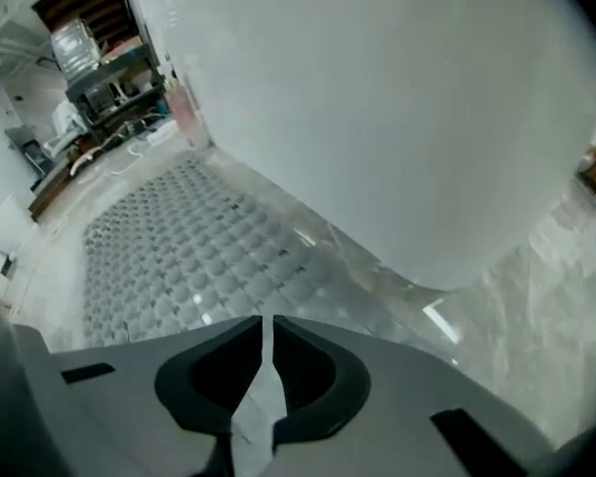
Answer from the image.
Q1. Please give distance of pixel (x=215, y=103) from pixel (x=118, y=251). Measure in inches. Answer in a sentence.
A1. The distance of pixel (x=215, y=103) from pixel (x=118, y=251) is about 13.5 inches.

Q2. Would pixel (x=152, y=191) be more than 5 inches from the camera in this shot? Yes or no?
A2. Yes.

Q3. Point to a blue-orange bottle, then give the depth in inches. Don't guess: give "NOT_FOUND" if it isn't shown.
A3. NOT_FOUND

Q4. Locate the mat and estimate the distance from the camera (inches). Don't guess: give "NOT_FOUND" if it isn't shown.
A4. (x=186, y=246), 7.9 inches

